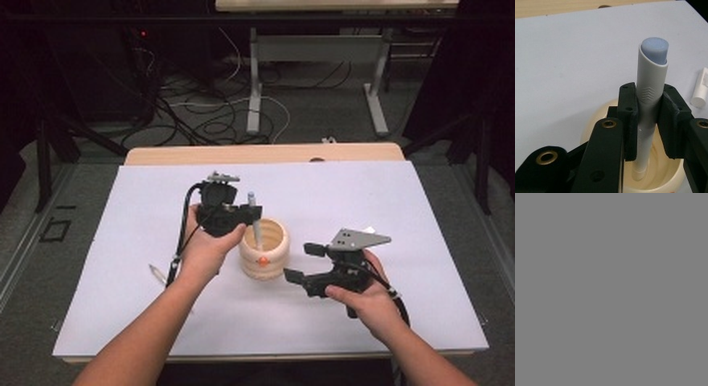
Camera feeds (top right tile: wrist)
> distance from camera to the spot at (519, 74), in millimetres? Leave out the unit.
277
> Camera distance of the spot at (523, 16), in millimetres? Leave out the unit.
360
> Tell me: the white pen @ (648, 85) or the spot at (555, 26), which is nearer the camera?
white pen @ (648, 85)
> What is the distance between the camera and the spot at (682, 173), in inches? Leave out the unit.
5.7
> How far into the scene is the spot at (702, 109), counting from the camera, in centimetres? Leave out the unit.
30.4
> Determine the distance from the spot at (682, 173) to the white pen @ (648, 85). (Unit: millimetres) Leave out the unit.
102
